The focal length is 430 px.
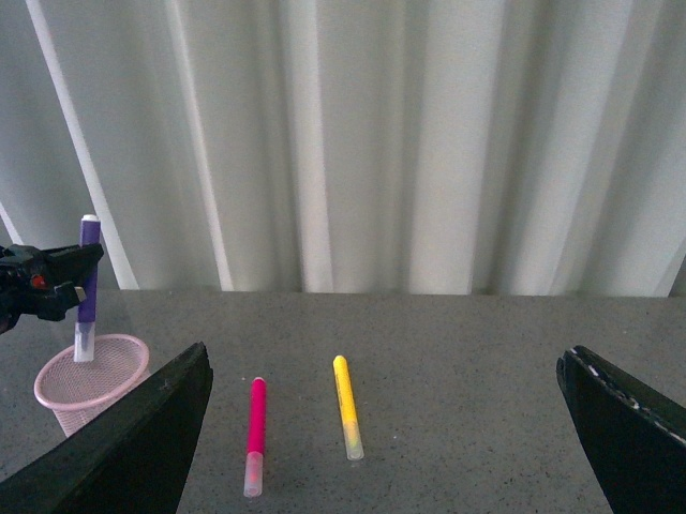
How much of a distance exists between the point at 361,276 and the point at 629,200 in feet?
1.309

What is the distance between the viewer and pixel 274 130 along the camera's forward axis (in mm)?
574

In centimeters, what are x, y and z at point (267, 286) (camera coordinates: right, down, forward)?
(-12.2, 3.9, 68.7)

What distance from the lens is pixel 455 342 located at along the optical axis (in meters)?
0.550

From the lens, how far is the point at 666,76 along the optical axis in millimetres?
516

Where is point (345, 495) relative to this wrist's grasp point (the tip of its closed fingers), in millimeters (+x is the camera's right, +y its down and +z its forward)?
(-6, 182, 271)

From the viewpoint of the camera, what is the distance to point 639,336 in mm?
557

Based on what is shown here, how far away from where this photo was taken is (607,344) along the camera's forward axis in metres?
0.542

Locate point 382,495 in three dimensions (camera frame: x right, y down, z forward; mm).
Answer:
(34, 204, 371)

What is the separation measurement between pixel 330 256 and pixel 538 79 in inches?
13.89

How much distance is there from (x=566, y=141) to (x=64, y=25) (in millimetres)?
600

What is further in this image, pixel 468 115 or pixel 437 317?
pixel 437 317

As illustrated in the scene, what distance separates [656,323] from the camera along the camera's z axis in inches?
22.82

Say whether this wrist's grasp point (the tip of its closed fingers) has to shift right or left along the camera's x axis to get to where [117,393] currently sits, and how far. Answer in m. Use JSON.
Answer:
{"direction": "left", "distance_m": 0.192}

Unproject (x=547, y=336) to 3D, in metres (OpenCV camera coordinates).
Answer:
(0.267, 0.098, 0.557)

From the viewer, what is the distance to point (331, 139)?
529 mm

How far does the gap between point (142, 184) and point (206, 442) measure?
371 mm

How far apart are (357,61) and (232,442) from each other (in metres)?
0.439

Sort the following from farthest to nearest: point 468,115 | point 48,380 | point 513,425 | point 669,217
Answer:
point 669,217
point 468,115
point 513,425
point 48,380

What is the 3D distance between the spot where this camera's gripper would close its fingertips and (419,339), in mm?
470

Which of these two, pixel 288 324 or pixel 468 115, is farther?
pixel 288 324

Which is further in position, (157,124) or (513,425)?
(157,124)

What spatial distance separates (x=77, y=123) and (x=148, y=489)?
56.8 centimetres

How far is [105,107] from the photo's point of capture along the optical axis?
52.9 centimetres

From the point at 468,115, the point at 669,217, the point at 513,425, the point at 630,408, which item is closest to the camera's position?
the point at 630,408

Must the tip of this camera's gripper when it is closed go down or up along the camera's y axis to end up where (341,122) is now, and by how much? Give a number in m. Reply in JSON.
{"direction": "up", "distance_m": 0.194}

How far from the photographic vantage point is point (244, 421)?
0.444 m
